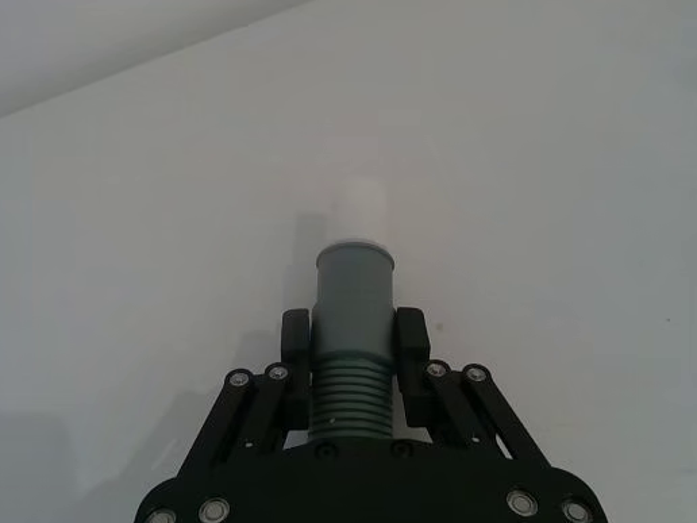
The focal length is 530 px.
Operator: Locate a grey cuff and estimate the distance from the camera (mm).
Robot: (x=354, y=287), 163 millimeters
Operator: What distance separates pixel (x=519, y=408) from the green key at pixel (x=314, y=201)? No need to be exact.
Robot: not visible
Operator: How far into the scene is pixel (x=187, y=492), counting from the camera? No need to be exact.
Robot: approximately 99 millimeters
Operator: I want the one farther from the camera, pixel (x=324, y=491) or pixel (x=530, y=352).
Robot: pixel (x=530, y=352)
